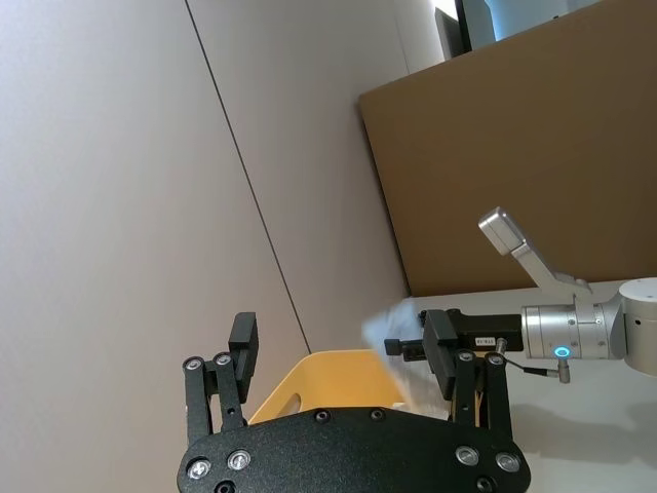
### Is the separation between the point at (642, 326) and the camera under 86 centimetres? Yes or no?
Yes

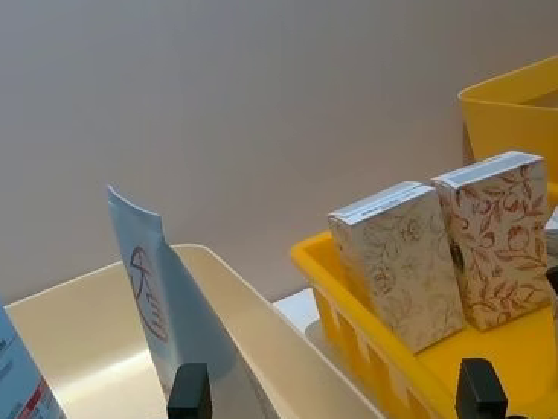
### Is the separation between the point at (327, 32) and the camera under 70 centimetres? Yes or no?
Yes

